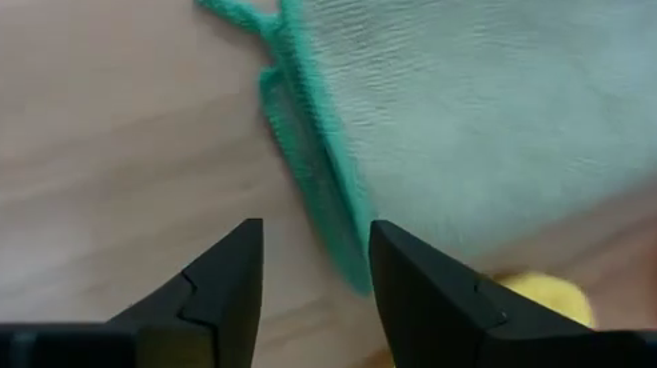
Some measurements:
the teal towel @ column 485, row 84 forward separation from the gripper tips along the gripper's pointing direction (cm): 6.5
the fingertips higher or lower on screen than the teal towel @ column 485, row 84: lower
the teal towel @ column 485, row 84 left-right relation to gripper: right
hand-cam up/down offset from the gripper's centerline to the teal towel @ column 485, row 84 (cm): up by 3.0
